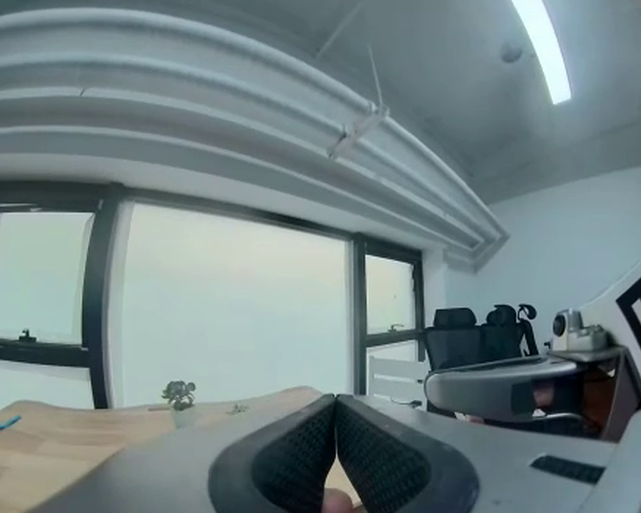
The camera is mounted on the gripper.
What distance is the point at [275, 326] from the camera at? approximately 4.4 feet
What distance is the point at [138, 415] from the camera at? approximately 1.8 feet
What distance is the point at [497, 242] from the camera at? approximately 7.6 feet
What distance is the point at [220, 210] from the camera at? approximately 4.2 feet
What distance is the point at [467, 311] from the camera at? approximately 4.9 feet
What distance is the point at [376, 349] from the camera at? approximately 5.6 feet
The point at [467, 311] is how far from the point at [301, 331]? approximately 4.3 feet
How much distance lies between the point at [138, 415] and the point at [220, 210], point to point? approximately 3.6 feet
